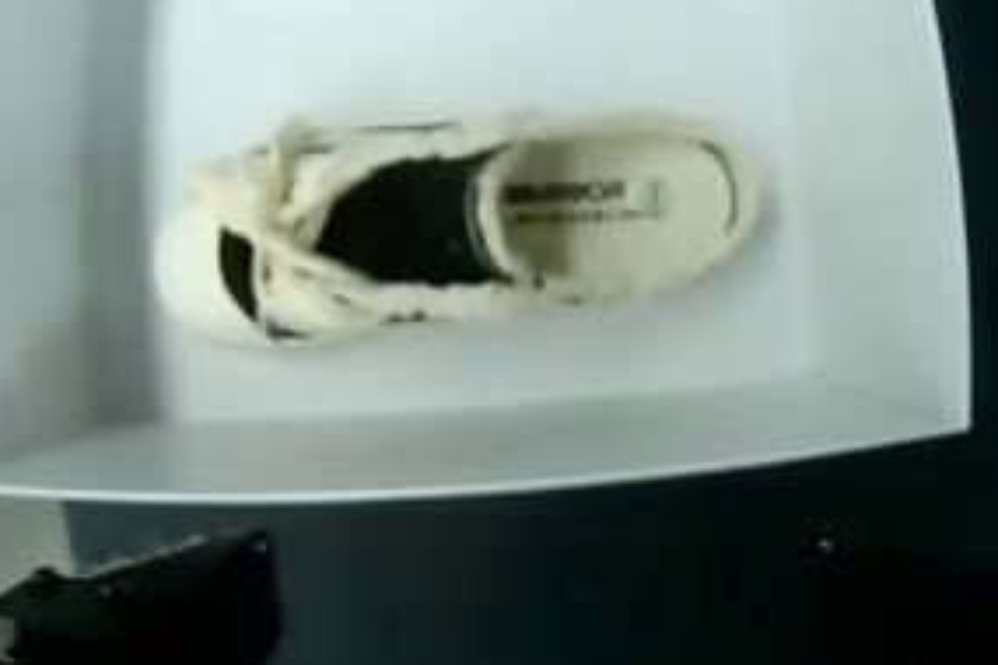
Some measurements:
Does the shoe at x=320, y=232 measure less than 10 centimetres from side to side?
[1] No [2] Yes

[2] Yes

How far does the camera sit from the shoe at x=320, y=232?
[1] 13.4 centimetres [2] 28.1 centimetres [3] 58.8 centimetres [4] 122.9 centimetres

[2] 28.1 centimetres

